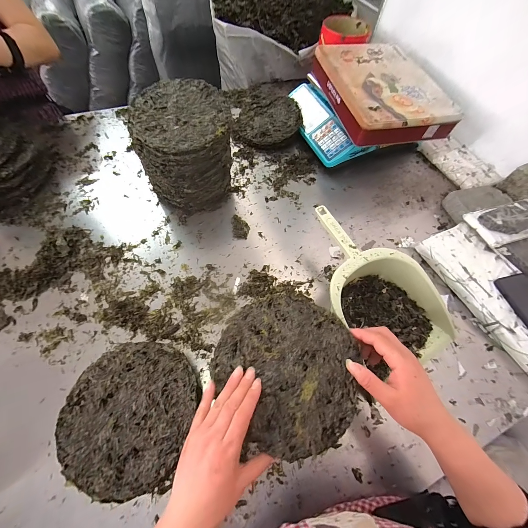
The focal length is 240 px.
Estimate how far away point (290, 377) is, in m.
0.31
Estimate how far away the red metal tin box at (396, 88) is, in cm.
66.7
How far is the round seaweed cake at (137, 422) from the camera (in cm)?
37.3
